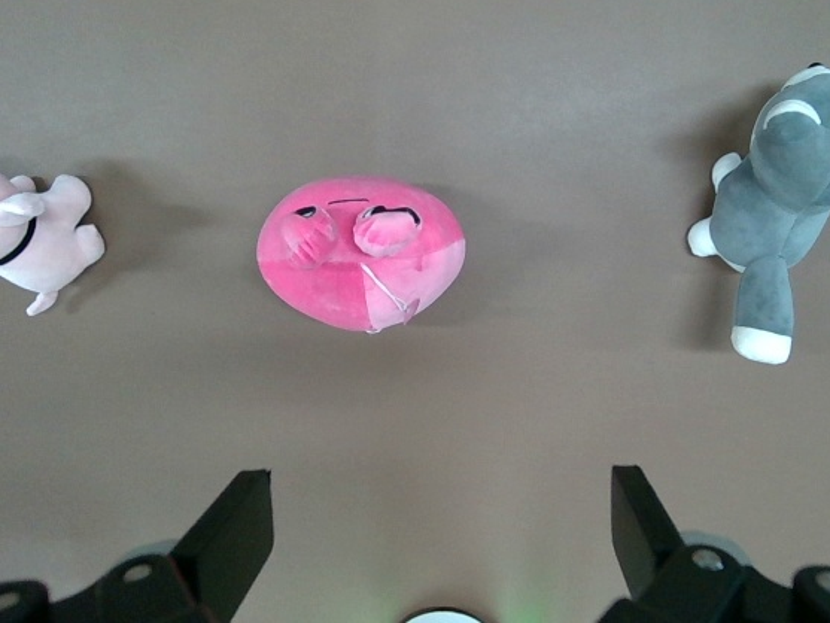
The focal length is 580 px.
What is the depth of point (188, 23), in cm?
58.3
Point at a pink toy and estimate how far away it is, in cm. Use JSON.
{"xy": [359, 251], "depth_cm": 46.4}
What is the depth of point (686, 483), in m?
0.671
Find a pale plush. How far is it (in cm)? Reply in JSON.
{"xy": [45, 251], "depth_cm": 55.8}
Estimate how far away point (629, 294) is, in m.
0.632
